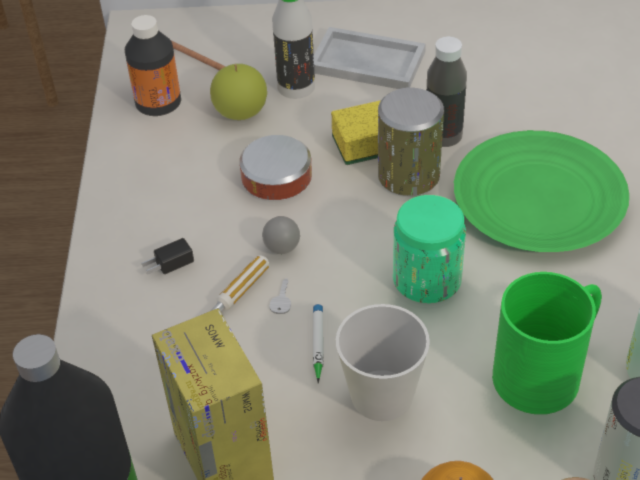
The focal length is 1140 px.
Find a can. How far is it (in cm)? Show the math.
Location: (410, 141)
Edges: (378, 142), (441, 142)
Apparent size = 441 - 378 = 63 px
True size ~ 7.1 cm
Distance = focal length * true size / apparent size = 1140 * 7.1 / 63 = 128.5 cm
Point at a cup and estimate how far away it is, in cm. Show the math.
Location: (382, 353)
Edges: (372, 305), (403, 413)
Apparent size = sqrt((403 - 372)**2 + (413 - 305)**2) = 112 px
True size ~ 11.1 cm
Distance = focal length * true size / apparent size = 1140 * 11.1 / 112 = 113.0 cm
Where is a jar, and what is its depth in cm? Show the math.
Location: (428, 249)
Edges: (429, 195), (429, 302)
Apparent size = 302 - 195 = 107 px
True size ~ 11.5 cm
Distance = focal length * true size / apparent size = 1140 * 11.5 / 107 = 122.5 cm
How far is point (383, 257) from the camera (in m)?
1.274
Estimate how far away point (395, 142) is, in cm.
127.7
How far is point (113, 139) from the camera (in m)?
1.425
